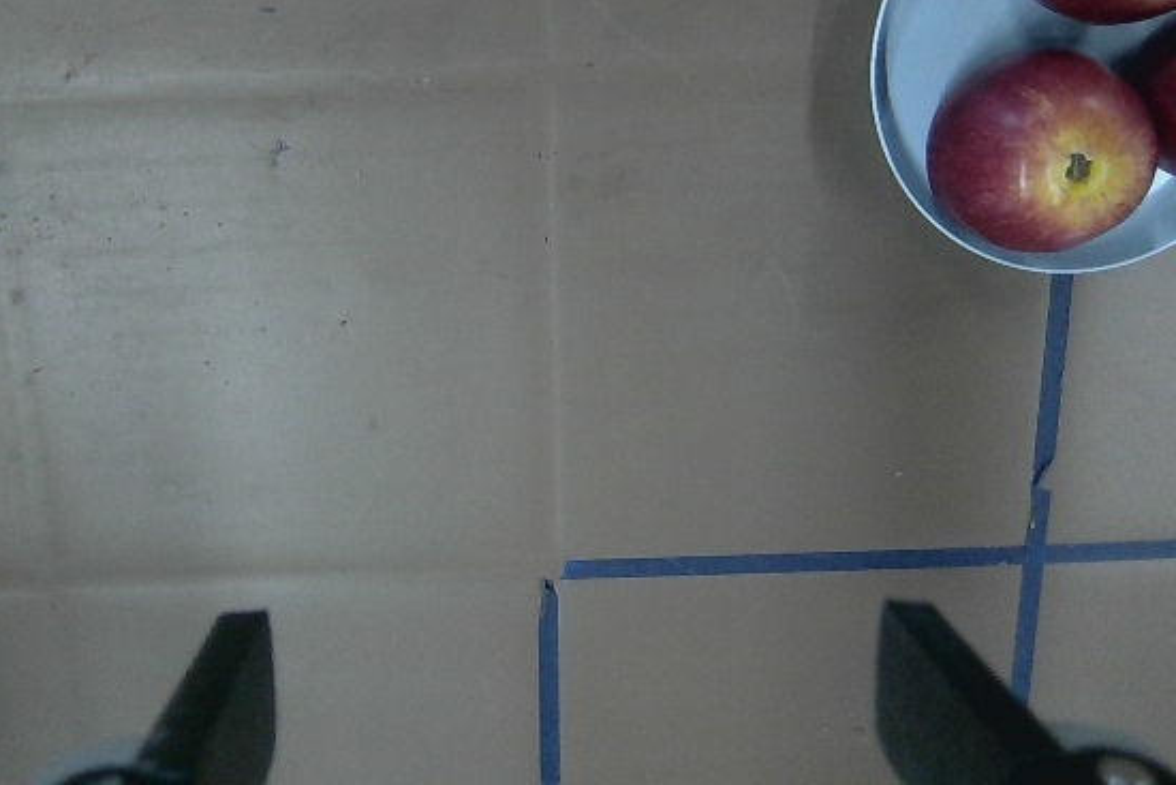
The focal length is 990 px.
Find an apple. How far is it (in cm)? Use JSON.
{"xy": [1044, 142], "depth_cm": 36.8}
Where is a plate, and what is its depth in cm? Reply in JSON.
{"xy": [954, 13], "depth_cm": 41.8}
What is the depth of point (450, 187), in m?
0.440
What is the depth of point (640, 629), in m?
0.487
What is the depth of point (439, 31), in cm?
42.6
